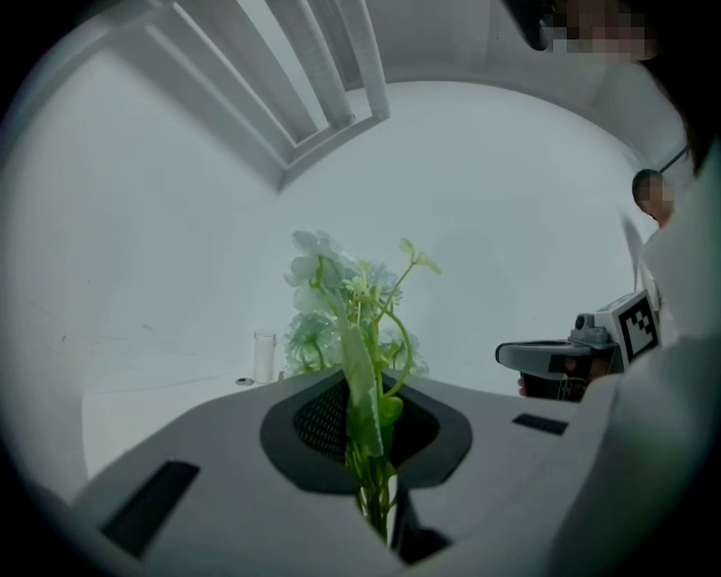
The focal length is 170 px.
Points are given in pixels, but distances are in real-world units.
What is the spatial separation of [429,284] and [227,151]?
0.855 meters

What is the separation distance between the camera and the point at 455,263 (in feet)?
1.552

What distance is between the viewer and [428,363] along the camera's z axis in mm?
444

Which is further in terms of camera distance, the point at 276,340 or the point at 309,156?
the point at 309,156

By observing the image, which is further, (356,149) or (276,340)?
(356,149)

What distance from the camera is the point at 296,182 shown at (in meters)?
0.723

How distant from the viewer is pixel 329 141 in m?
0.725

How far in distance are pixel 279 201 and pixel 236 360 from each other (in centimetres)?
73.0

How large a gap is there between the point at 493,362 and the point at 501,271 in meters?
0.271

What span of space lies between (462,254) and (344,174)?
574 mm

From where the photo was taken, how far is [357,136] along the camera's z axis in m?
0.684

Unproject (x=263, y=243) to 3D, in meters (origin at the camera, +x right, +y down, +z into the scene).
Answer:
(-0.437, -0.188, 0.686)

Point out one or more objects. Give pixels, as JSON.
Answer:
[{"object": "blooms", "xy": [337, 294]}, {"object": "stems", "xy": [366, 451]}]

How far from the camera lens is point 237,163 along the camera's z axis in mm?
483

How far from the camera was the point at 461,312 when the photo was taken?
0.444 metres

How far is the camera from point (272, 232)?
695 millimetres

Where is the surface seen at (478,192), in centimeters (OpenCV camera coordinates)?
(41.3, -33.2, 48.5)
